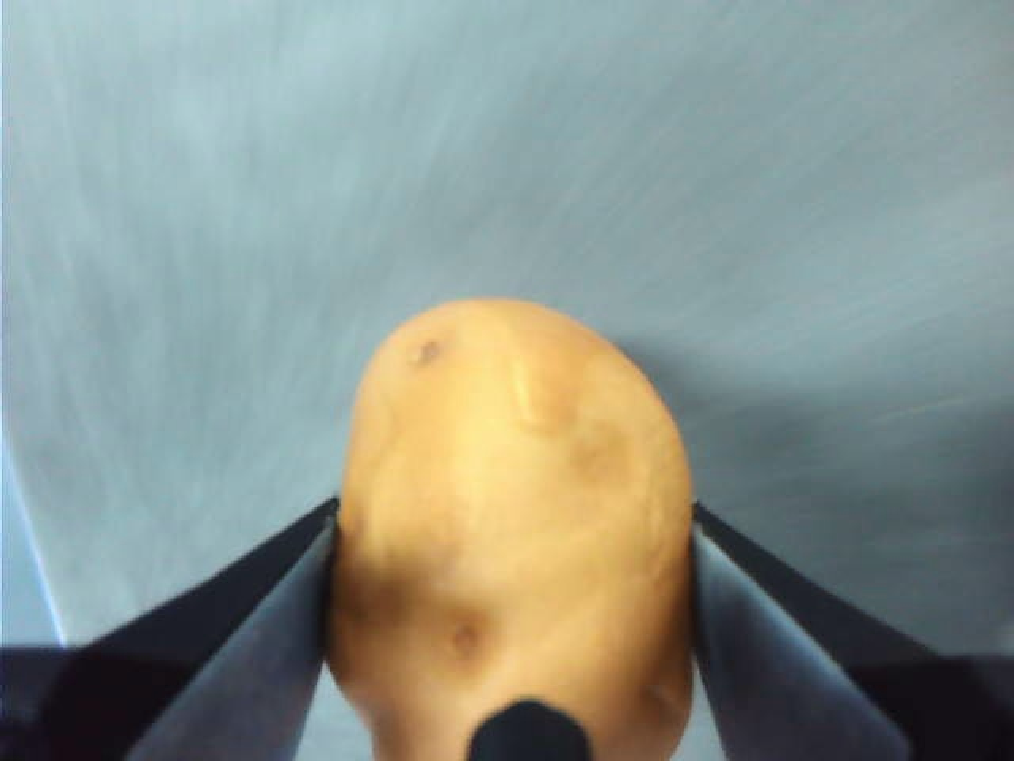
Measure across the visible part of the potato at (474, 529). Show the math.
Physical span ~ 5.5 cm
Edge pixels: (340, 528), (689, 531)
Span in the image = sqrt((689 - 340)**2 + (531 - 528)**2) = 349 px
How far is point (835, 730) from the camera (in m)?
0.081
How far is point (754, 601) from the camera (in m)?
0.099
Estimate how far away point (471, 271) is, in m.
0.201
